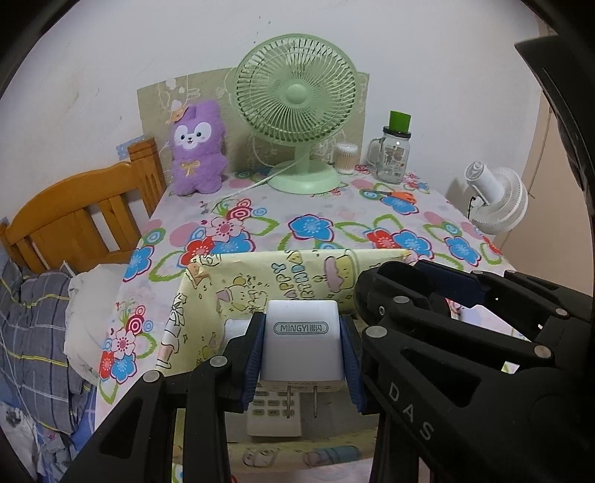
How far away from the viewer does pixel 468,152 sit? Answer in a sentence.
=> Pixel 468,152 has a depth from the camera of 646 mm.
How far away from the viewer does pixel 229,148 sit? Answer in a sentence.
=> Pixel 229,148 has a depth from the camera of 518 mm.
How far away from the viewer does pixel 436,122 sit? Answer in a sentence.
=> Pixel 436,122 has a depth from the camera of 556 mm.
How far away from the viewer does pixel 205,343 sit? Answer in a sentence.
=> Pixel 205,343 has a depth from the camera of 174 mm.
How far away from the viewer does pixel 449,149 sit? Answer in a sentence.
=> Pixel 449,149 has a depth from the camera of 633 mm.
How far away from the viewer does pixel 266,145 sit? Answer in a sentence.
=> Pixel 266,145 has a depth from the camera of 538 mm.
